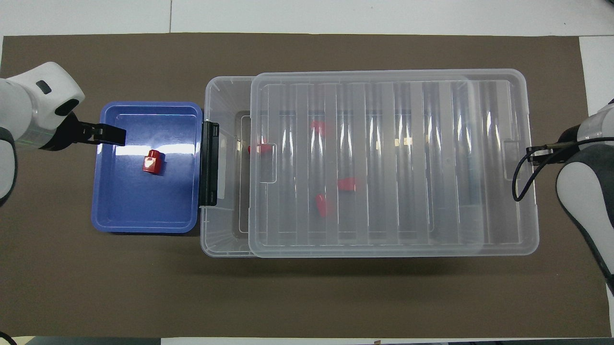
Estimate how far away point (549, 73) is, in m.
0.883
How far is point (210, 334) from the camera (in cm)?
81.2
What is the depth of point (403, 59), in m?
0.892
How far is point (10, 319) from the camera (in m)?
0.809
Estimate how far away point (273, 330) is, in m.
0.814
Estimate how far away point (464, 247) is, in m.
0.657
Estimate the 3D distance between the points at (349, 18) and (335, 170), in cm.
48.2
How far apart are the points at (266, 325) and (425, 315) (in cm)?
39.4
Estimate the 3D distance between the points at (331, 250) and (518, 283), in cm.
52.5
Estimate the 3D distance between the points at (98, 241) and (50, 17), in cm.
64.4
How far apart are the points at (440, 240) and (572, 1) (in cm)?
81.7
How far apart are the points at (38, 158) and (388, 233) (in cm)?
91.2
